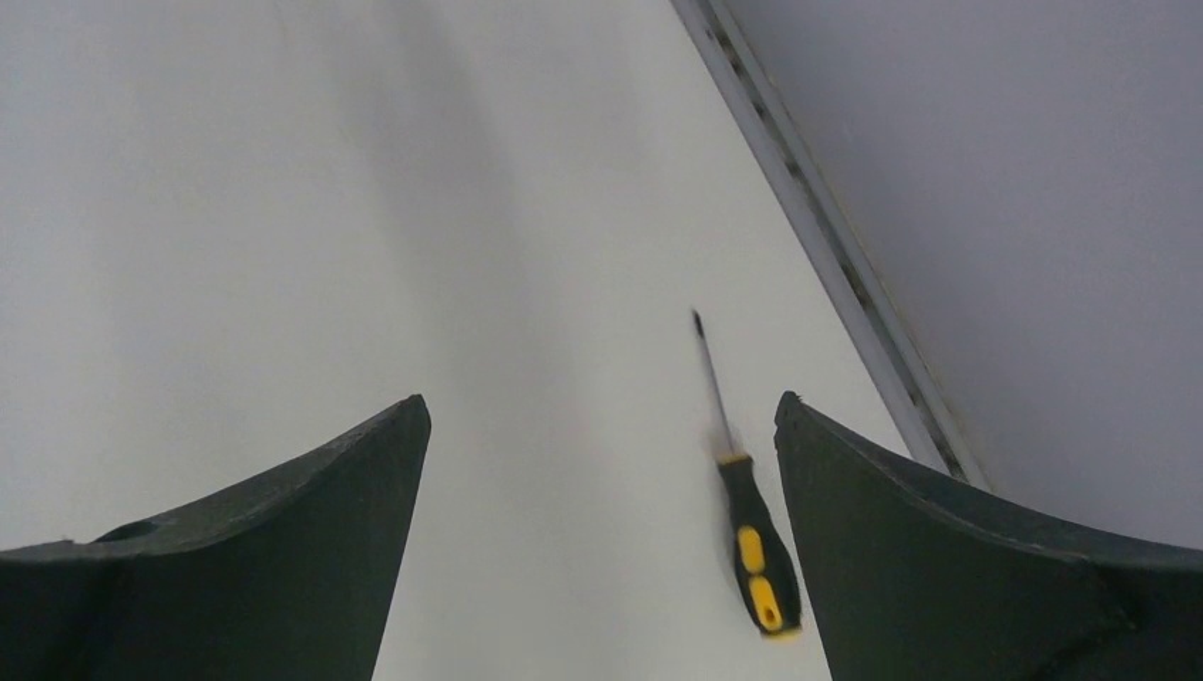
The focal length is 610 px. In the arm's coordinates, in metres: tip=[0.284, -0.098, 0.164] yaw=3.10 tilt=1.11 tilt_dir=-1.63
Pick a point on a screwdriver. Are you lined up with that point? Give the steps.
Screwdriver: pixel (752, 542)
Where the gripper would land if lowered straight down: (591, 445)
Offset right in the picture ~ 0.072 m
Offset up in the picture ~ -0.044 m
Picture right, in the arm's axes = (cos(yaw), sin(yaw)) = (cos(3.10), sin(3.10)) = (-0.999, 0.042)
Picture up, in the arm's axes = (-sin(yaw), cos(yaw)) = (-0.042, -0.999)
Move = offset right * picture right + offset up * picture up = 0.072 * (-0.999, 0.042) + (-0.044) * (-0.042, -0.999) = (-0.070, 0.047) m
New position = tip + move = (0.284, -0.098) + (-0.070, 0.047) = (0.214, -0.051) m
Distance to move = sqrt((-0.070)**2 + 0.047**2) = 0.084 m
Lined up (within 0.02 m)? 0.084 >= 0.02, so no
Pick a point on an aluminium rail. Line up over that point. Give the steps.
Aluminium rail: pixel (837, 254)
Where the gripper would land if lowered straight down: (591, 445)
Offset right in the picture ~ 0.151 m
Offset up in the picture ~ 0.118 m
Picture right, in the arm's axes = (cos(yaw), sin(yaw)) = (cos(3.10), sin(3.10)) = (-0.999, 0.042)
Picture up, in the arm's axes = (-sin(yaw), cos(yaw)) = (-0.042, -0.999)
Move = offset right * picture right + offset up * picture up = 0.151 * (-0.999, 0.042) + 0.118 * (-0.042, -0.999) = (-0.156, -0.112) m
New position = tip + move = (0.284, -0.098) + (-0.156, -0.112) = (0.128, -0.210) m
Distance to move = sqrt((-0.156)**2 + (-0.112)**2) = 0.192 m
Lined up to begin with (within 0.02 m)? 0.192 >= 0.02, so no
